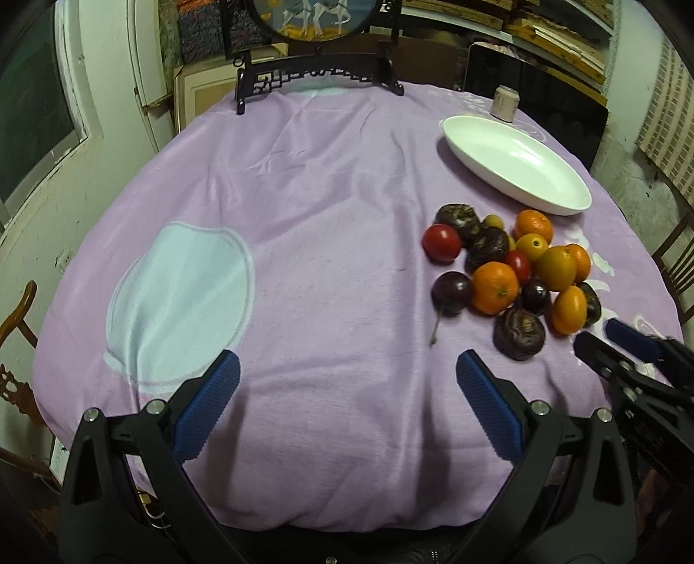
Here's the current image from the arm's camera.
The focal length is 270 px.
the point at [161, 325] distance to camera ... 6.0in.
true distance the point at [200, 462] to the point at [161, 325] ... 3.8in.
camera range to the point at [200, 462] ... 4.2in.
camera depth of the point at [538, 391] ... 5.5in.
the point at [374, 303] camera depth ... 7.2in.
